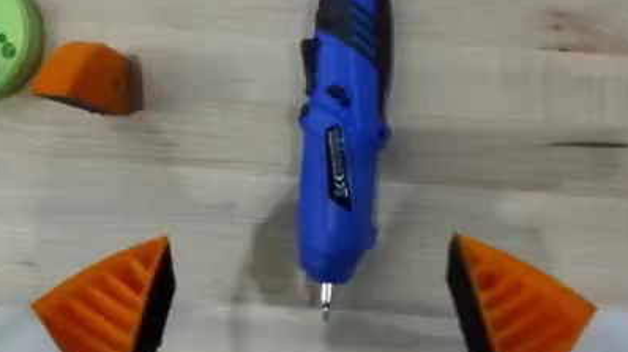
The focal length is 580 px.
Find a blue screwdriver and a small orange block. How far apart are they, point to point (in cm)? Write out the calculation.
Blue screwdriver: at (347, 49), depth ≈ 34.1 cm
Small orange block: at (84, 74), depth ≈ 32.0 cm
Offset in the image plane ≈ 14.9 cm
Depth offset = 34.1 − 32.0 = 2.1 cm
Straight-line distance = √(offset in the image plane² + depth offset²) = √(14.9² + 2.1²) = 15.0 cm
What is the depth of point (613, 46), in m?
0.368
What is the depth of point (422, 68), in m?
0.376
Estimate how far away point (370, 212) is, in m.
0.351
